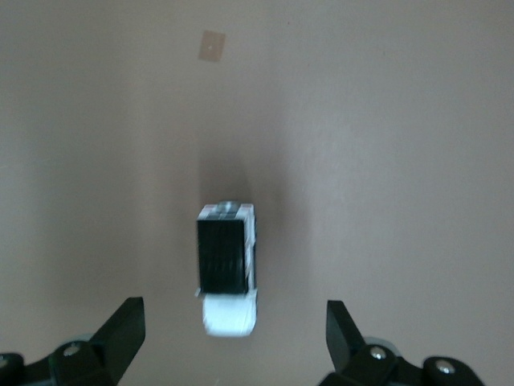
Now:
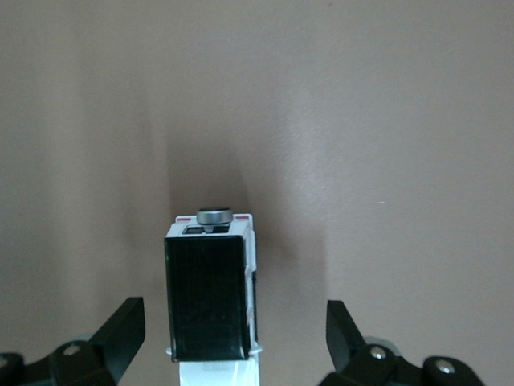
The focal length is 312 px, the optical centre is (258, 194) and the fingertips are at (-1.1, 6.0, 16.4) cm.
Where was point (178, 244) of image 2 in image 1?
[204, 225]
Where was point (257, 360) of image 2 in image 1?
[254, 302]
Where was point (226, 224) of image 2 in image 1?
[235, 211]
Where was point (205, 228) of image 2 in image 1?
[221, 214]
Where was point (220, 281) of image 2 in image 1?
[229, 249]
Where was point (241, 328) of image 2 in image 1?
[242, 276]
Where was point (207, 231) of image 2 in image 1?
[222, 216]
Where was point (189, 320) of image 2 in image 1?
[209, 271]
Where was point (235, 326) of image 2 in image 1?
[238, 275]
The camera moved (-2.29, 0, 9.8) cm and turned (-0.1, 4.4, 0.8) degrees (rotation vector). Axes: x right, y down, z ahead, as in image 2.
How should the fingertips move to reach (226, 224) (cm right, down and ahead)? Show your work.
In image 1: (235, 211)
Lens distortion: small
With the camera's turn undone = (235, 211) rotated by (0.1, -4.4, -0.8) degrees = (211, 211)
Shift in x = 211 - 226 = -15 px
Pixels from centre = 211 - 258 = -47 px
Depth = (focal length × move right - pixels from centre × move ahead) / shift = (312 × (-2.29) - (-47) × 9.8) / (-15) = (-714.48 - (-460.6)) / (-15) = -253.88 / (-15) = 16.9 cm
Right of the camera = (x - centre x) × depth / focal length = (226 - 258) × 16.9 / 312 = -1.7 cm
Down from the camera = (y - centre y) × depth / focal length = (224 - 194) × 16.9 / 312 = 1.6 cm
Offset = (right, down, depth) - fingertips = (-1.7, 1.6, 16.9) - (-1.1, 6.0, 16.4) = (-0.6, -4.4, 0.5) cm
Between the fingers? no
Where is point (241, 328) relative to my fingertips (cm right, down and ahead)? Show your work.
In image 1: (242, 276)
Lens distortion: small
With the camera's turn undone = (242, 276) rotated by (0.1, -4.4, -0.8) degrees = (219, 276)
Shift in y = 276 - 328 = -52 px
Pixels from centre = 276 - 194 = 82 px
Depth = (focal length × move down - pixels from centre × move ahead) / shift = (312 × 0 - 82 × 9.8) / (-52) = (0 - 803.6) / (-52) = -803.6 / (-52) = 15.5 cm
Right of the camera = (x - centre x) × depth / focal length = (241 - 258) × 15.5 / 312 = -0.8 cm
Down from the camera = (y - centre y) × depth / focal length = (328 - 194) × 15.5 / 312 = 6.7 cm
Offset = (right, down, depth) - fingertips = (-0.8, 6.7, 15.5) - (-1.1, 6.0, 16.4) = (0.3, 0.7, -0.9) cm
Between the fingers? yes
